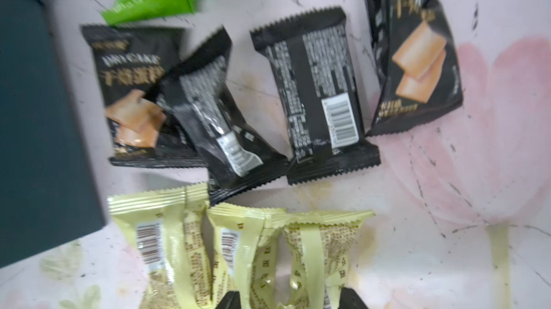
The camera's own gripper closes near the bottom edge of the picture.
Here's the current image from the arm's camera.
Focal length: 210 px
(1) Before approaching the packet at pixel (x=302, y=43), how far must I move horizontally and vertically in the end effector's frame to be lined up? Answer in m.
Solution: right: 0.007 m, up: 0.100 m
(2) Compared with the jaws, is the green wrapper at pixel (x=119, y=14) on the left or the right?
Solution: left
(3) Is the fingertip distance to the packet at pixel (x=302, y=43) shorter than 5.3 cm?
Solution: no
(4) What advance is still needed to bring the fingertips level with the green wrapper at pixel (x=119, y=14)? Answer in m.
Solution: 0.084 m
